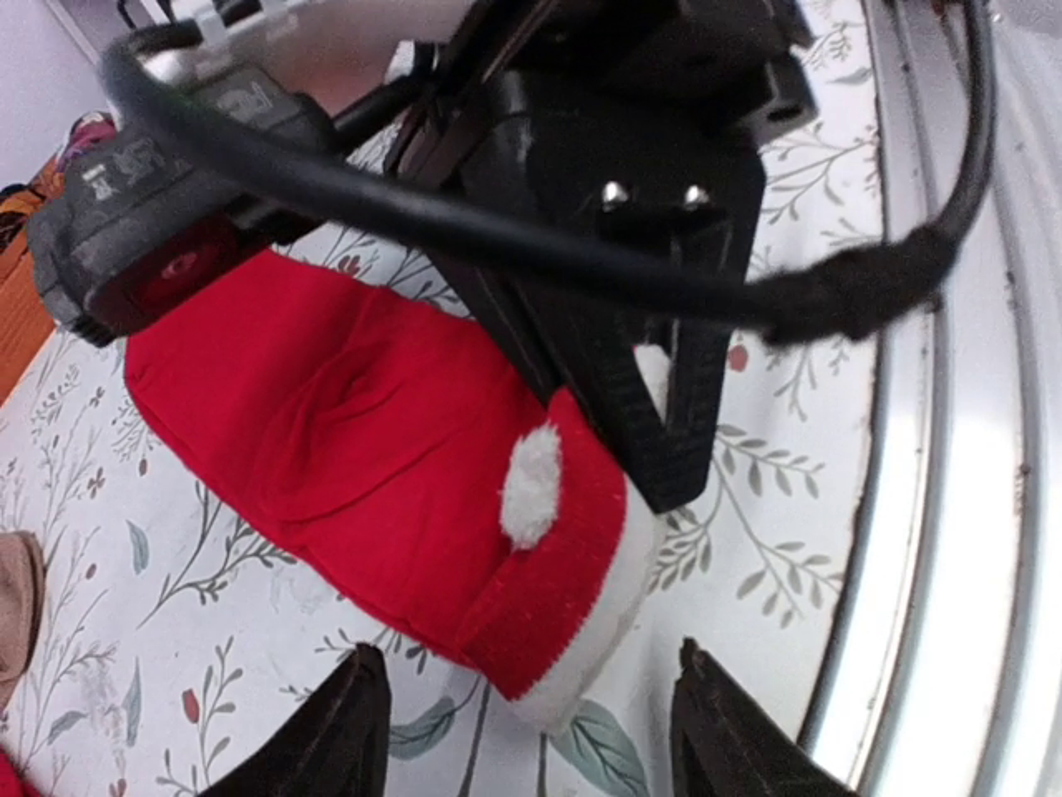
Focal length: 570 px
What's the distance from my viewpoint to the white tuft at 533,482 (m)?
0.102 metres
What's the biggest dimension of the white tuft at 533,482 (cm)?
2.3 centimetres
